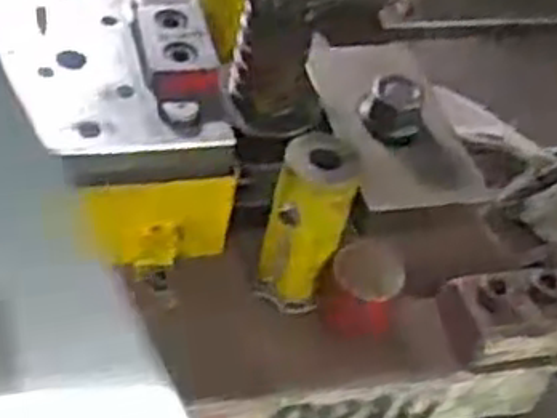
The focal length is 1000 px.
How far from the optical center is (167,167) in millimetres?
537

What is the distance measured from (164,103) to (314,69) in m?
0.172

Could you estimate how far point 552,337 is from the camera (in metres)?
0.561

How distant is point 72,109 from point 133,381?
0.225 meters

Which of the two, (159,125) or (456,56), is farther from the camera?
(456,56)

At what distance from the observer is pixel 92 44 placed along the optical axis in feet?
1.867

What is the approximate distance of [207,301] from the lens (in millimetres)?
617

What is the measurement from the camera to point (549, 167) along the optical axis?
810mm

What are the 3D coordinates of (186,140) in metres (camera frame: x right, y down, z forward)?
(-0.049, -0.036, 0.529)

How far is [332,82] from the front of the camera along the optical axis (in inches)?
26.82

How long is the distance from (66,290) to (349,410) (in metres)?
0.244

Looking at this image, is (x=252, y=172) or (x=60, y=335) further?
(x=252, y=172)

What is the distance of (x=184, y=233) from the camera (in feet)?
1.853

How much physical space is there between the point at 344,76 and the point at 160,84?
0.176 m

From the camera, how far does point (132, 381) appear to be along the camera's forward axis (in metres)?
0.348

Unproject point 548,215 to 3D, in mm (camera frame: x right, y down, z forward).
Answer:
(201, 5, 776)

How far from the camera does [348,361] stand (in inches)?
22.60

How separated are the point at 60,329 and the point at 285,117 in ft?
0.937

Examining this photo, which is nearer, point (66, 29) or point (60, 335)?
point (60, 335)

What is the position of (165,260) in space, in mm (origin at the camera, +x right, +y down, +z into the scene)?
(-64, 29, 565)

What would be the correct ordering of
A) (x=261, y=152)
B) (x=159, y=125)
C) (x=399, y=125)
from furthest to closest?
(x=399, y=125) → (x=261, y=152) → (x=159, y=125)

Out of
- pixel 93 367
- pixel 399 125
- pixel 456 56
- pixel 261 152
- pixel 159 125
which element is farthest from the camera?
pixel 456 56

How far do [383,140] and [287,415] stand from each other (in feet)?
0.642
